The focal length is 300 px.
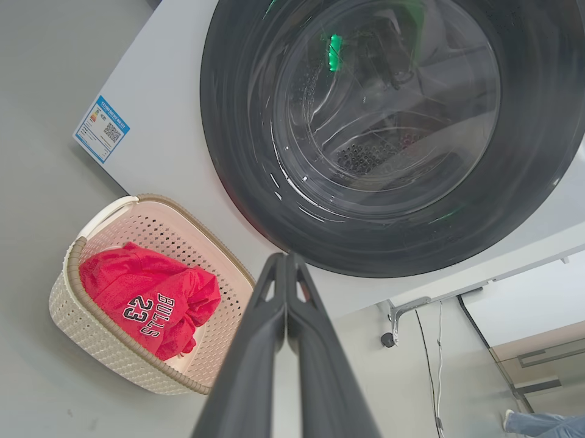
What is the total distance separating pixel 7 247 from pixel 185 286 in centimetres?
22.5

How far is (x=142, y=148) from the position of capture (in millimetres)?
487

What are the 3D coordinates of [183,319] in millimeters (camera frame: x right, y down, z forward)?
(-150, 138, 404)

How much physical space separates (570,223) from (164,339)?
586 mm

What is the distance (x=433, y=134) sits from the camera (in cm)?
42.3

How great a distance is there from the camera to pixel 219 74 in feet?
1.274

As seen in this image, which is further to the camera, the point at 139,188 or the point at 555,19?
the point at 139,188

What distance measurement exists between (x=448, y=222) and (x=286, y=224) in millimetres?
235

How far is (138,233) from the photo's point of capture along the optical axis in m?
0.442

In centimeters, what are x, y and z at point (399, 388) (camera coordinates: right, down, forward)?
(39.6, 62.8, 106.9)

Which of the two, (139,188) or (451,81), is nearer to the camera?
(451,81)

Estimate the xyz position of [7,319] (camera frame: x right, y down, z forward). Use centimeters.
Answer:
(-33.1, 11.6, 32.7)

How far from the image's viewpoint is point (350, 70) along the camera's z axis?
1.368ft

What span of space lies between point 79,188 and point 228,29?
34.3cm

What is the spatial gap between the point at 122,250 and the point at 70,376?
167 mm

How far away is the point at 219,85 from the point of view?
0.395m

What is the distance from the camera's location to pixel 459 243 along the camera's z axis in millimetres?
423

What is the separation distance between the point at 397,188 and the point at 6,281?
537 mm

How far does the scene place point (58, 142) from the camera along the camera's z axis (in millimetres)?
484

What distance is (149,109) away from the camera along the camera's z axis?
45.3 centimetres

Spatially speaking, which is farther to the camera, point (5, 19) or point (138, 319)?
point (5, 19)
